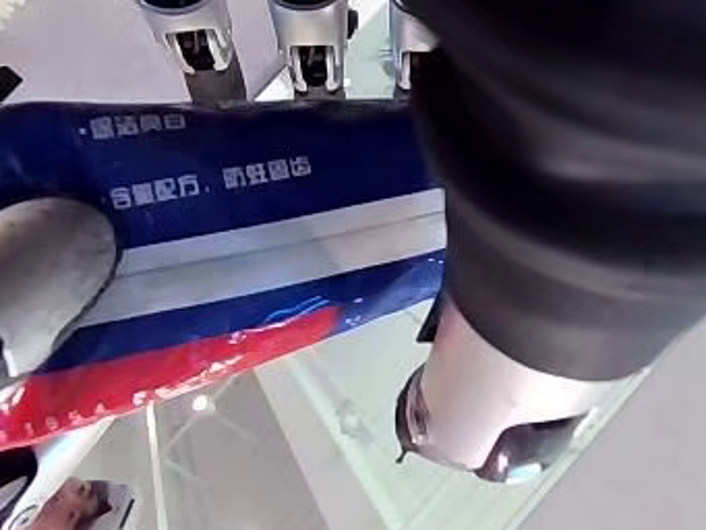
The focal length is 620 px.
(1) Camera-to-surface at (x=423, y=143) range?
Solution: 9.2 centimetres.
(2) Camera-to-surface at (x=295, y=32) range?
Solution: 14.3 centimetres.
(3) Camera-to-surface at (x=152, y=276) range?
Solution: 12.9 centimetres.
